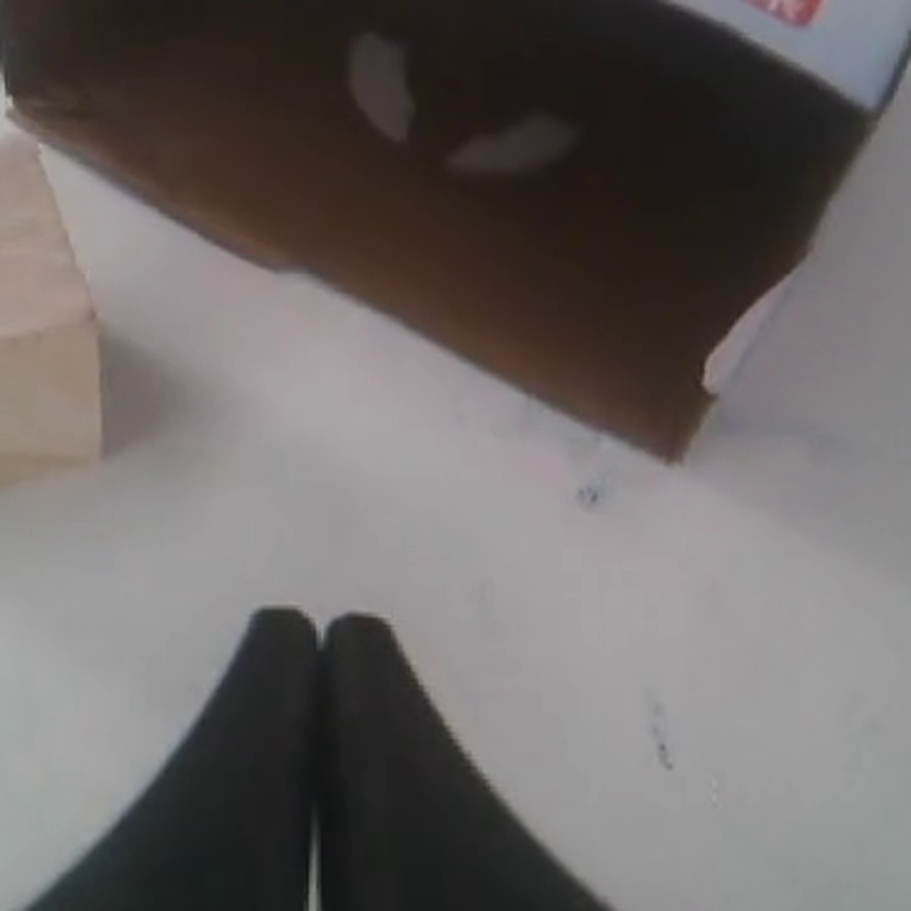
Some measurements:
> Fingertips to the cardboard box located at column 541, row 90, what's the distance? Measure in centimetres.
Roughly 34.3 cm.
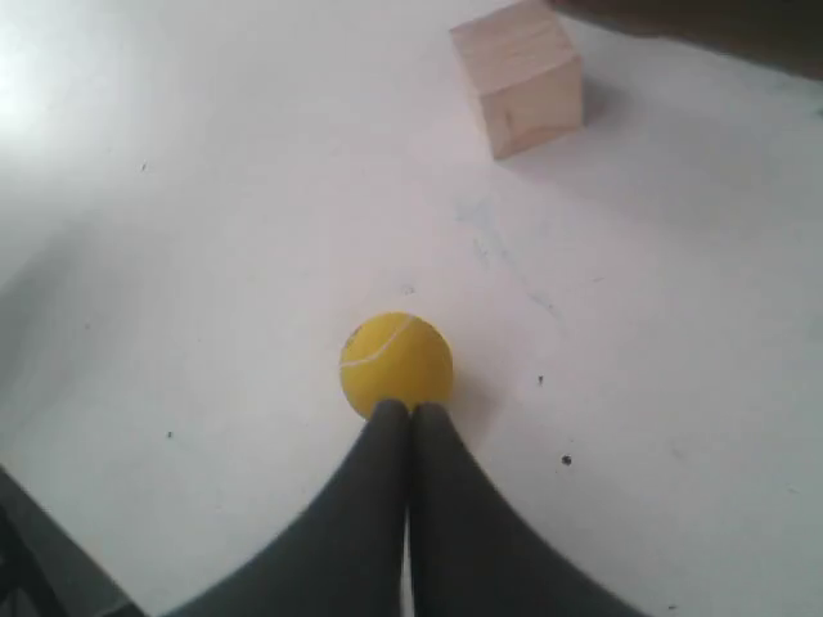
> Fingertips to the yellow tennis ball located at column 395, row 356, what's the distance? Measure in centimetres.
Roughly 18.2 cm.
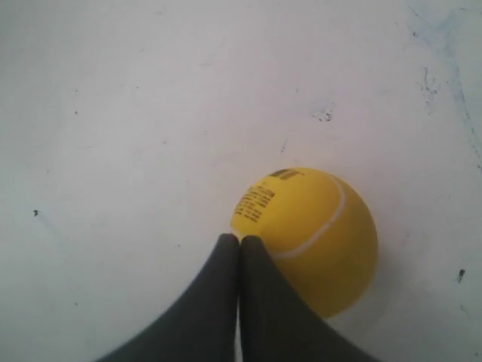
> Fingertips to the yellow tennis ball located at column 313, row 224, what's the distance? Measure in centimetres.
Roughly 2.9 cm.
